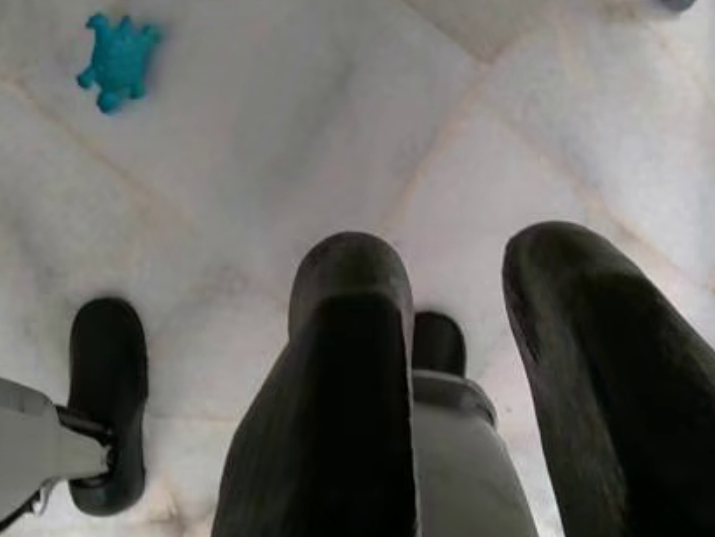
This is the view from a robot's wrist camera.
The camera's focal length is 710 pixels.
Query: Estimate the camera's range to the spot at 168,110.
Result: 65.1 cm
Query: Estimate the camera's range to the spot at 196,503.
Result: 65.8 cm
Query: Estimate the camera's range to the spot at 187,157.
Result: 65.1 cm
Query: Estimate the camera's range to the spot at 27,138.
Result: 66.3 cm
